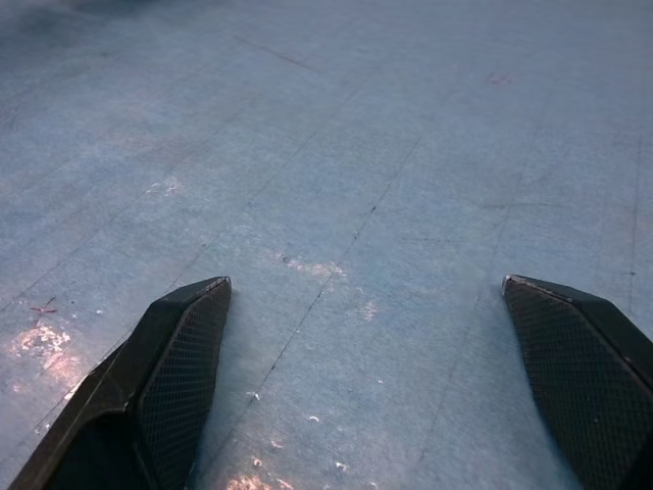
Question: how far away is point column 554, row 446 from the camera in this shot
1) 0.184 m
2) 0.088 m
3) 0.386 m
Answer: 2

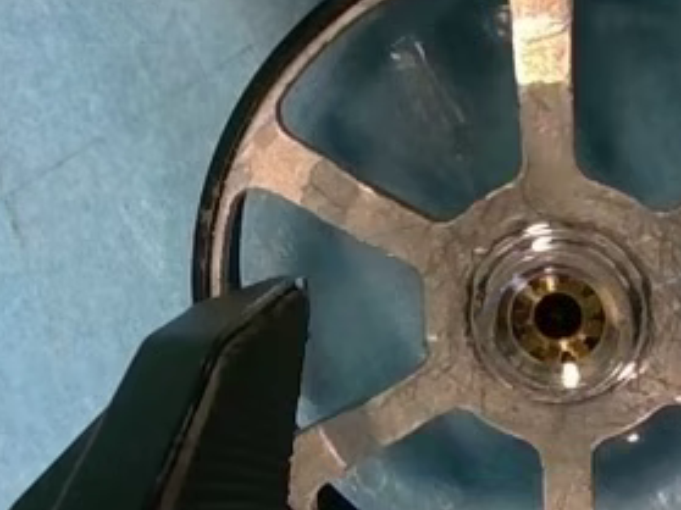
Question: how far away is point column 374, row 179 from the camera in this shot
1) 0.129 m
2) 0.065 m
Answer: 1

